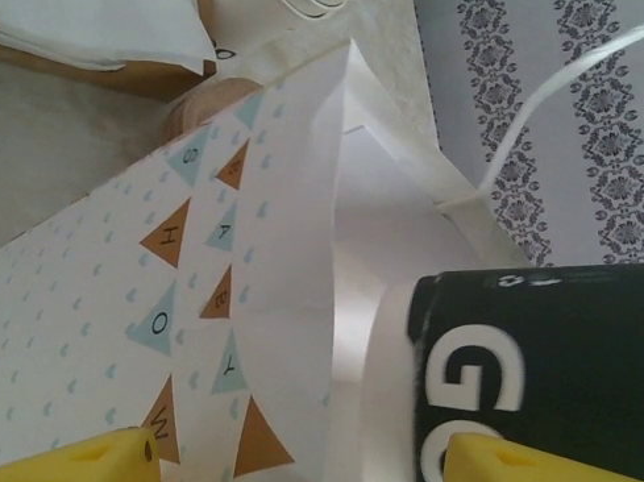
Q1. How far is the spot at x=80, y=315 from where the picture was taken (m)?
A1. 0.154 metres.

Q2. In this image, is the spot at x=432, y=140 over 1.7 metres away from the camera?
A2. No.

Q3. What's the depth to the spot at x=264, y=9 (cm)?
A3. 37.4 centimetres.

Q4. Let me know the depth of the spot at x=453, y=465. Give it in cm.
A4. 8.9 centimetres.

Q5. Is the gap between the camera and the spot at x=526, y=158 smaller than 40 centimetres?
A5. No.

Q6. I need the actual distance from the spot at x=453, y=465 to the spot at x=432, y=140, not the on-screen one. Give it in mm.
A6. 712 millimetres.

